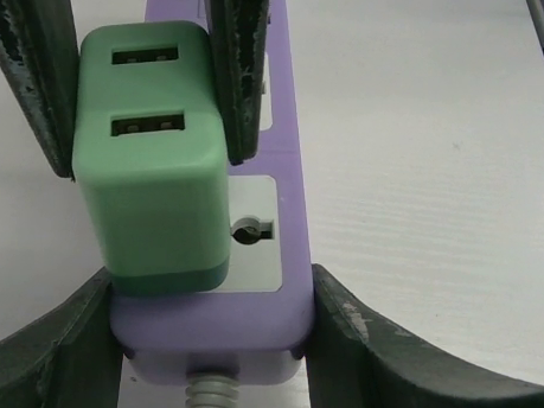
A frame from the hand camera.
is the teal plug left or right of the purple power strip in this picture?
left

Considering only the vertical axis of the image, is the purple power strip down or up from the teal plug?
down

